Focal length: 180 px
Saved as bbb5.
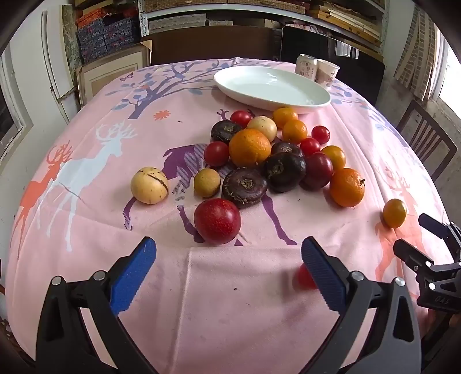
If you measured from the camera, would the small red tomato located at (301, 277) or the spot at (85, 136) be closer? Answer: small red tomato located at (301, 277)
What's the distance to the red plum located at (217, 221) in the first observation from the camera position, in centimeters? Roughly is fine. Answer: 13
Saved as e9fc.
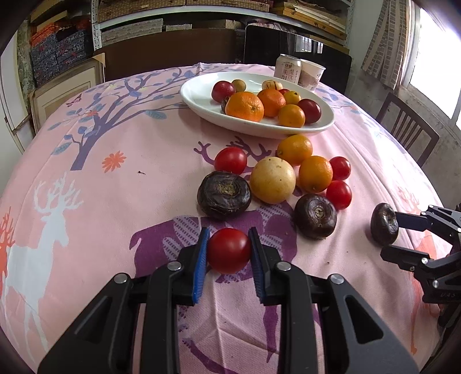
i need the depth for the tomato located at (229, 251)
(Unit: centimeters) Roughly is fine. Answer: 10
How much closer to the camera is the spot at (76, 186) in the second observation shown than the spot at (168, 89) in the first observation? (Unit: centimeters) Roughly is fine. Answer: 21
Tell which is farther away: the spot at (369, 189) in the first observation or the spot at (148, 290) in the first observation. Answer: spot at (369, 189) in the first observation
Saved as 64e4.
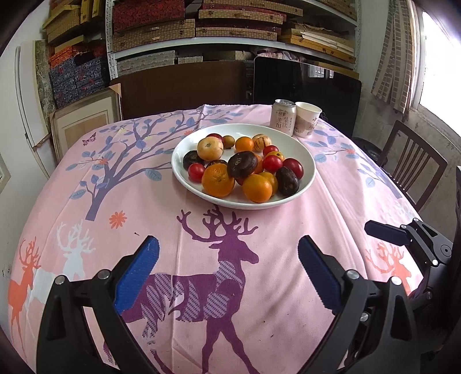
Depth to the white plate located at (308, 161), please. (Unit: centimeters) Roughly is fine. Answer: 30
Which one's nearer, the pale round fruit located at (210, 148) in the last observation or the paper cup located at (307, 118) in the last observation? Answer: pale round fruit
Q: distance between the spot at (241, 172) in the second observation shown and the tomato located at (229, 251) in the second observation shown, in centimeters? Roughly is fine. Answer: 8
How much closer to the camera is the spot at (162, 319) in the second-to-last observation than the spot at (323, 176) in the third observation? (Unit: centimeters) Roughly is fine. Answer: 27
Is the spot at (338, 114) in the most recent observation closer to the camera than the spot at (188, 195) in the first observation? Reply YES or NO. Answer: NO
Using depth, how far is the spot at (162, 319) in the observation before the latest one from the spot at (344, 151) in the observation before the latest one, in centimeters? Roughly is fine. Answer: 29
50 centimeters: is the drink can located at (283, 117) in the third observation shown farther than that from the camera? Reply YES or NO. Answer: NO
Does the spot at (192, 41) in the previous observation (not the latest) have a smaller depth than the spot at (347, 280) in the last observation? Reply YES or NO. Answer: NO
